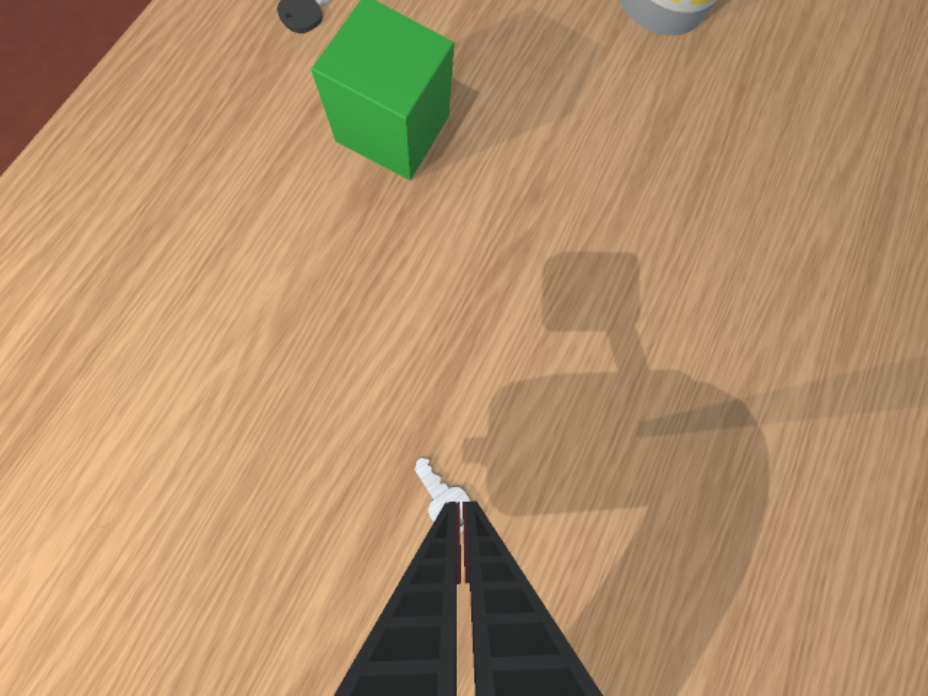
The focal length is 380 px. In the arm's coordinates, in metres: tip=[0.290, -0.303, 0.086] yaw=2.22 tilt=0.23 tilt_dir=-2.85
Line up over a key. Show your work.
Key: at (438, 490)
Where the gripper would land: (452, 484)
Offset right in the picture ≈ -0.007 m
Offset up in the picture ≈ -0.002 m
Picture right, in the arm's axes = (cos(yaw), sin(yaw)) = (cos(2.22), sin(2.22)) = (-0.605, 0.797)
Picture up, in the arm's axes = (-sin(yaw), cos(yaw)) = (-0.797, -0.605)
Move = offset right * picture right + offset up * picture up = -0.007 * (-0.605, 0.797) + (-0.002) * (-0.797, -0.605) = (0.006, -0.004) m
Target = tip + move = (0.290, -0.303) + (0.006, -0.004) = (0.296, -0.307) m
Length of the move = sqrt(0.006^2 + (-0.004)^2) = 0.007 m
Lined up before the move (within 0.02 m)? 0.007 < 0.02, so yes
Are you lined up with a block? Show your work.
Block: at (386, 86)
Where the gripper would land: (452, 484)
Offset right in the picture ≈ -0.028 m
Offset up in the picture ≈ 0.182 m
Picture right, in the arm's axes = (cos(yaw), sin(yaw)) = (cos(2.22), sin(2.22)) = (-0.605, 0.797)
Picture up, in the arm's axes = (-sin(yaw), cos(yaw)) = (-0.797, -0.605)
Move = offset right * picture right + offset up * picture up = -0.028 * (-0.605, 0.797) + 0.182 * (-0.797, -0.605) = (-0.128, -0.132) m
Target = tip + move = (0.290, -0.303) + (-0.128, -0.132) = (0.162, -0.435) m
Length of the move = sqrt((-0.128)^2 + (-0.132)^2) = 0.184 m
Lined up (within 0.02 m)? 0.184 >= 0.02, so no
